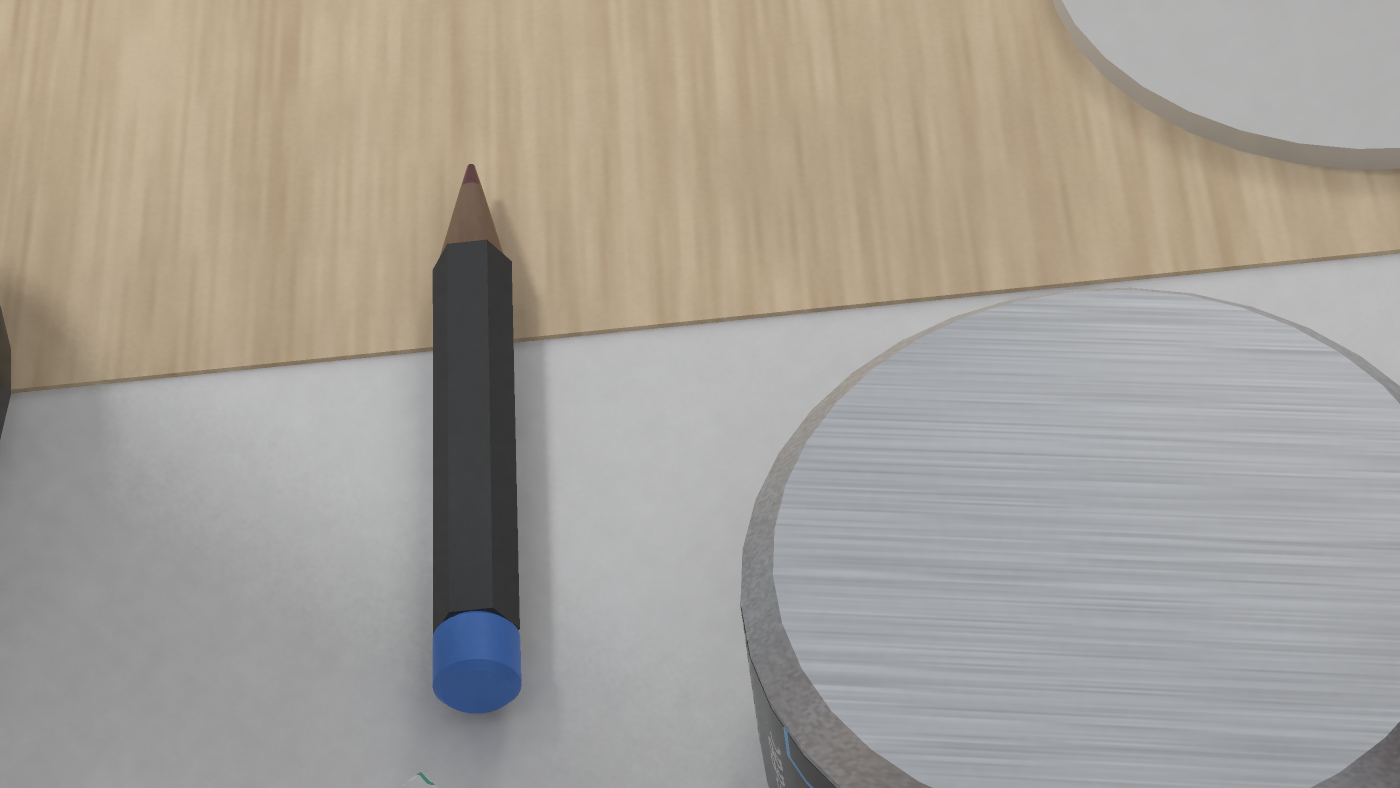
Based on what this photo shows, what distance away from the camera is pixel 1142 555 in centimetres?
37.0

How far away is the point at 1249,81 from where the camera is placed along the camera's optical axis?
46.0cm

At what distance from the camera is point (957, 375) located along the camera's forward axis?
0.390 m

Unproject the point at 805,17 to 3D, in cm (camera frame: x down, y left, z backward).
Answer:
(-5.5, -1.5, -48.3)

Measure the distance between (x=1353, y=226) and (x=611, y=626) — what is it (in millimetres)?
116

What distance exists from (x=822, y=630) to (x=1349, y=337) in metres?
0.103

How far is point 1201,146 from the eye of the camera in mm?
458

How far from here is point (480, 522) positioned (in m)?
0.413

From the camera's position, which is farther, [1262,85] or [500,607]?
[1262,85]

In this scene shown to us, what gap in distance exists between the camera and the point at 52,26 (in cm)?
49.7

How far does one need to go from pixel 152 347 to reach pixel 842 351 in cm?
9.4

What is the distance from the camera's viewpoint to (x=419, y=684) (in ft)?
1.350

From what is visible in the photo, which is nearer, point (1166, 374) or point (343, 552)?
point (1166, 374)

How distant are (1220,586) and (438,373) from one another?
4.60 inches

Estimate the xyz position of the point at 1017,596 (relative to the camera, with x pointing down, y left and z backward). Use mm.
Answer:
(22, -35, -368)

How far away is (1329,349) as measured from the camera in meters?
0.387

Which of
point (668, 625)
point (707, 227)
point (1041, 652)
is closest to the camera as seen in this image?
point (1041, 652)
